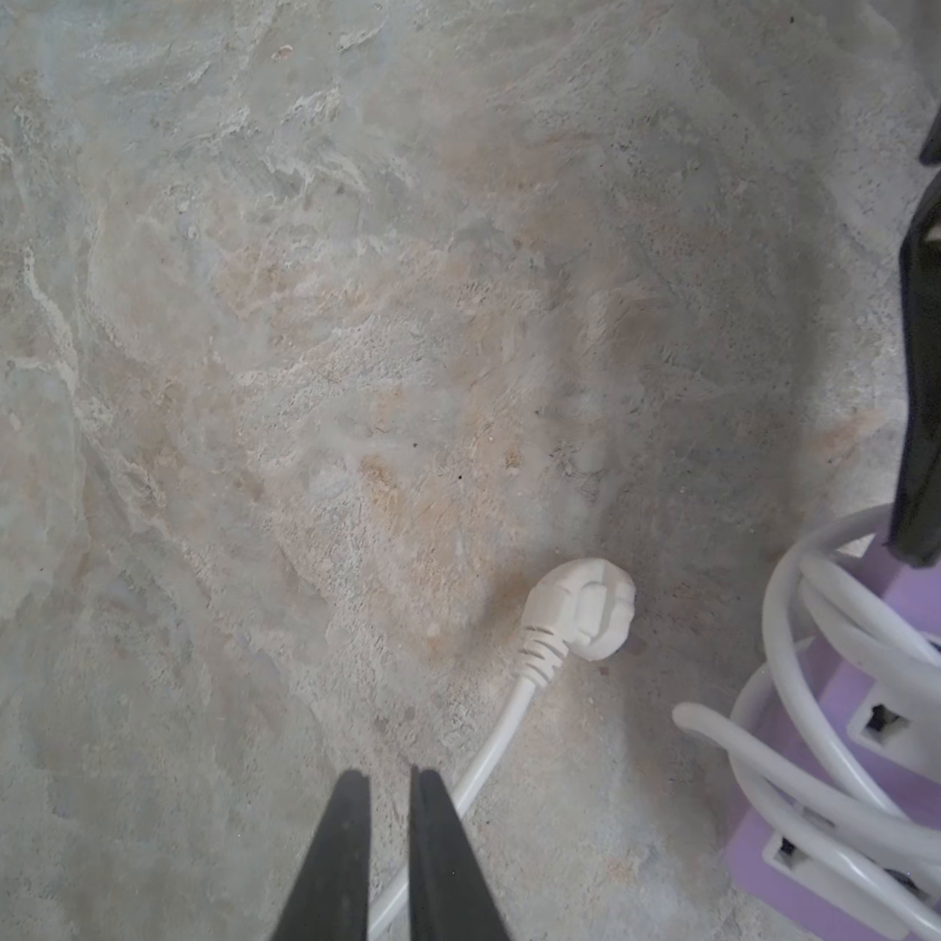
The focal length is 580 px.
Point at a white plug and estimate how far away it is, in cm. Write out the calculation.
Location: (578, 610)
Edge pixels: (524, 639), (634, 587)
Span in the image = √((634 - 524)² + (639 - 587)²) = 122 px
Physical span ≈ 4.6 cm
Distance = focal length · physical span / span in the image = 580 · 4.6 / 122 = 21.9 cm
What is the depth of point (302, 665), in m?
0.255
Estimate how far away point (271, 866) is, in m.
0.245
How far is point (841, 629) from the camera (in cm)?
13.4
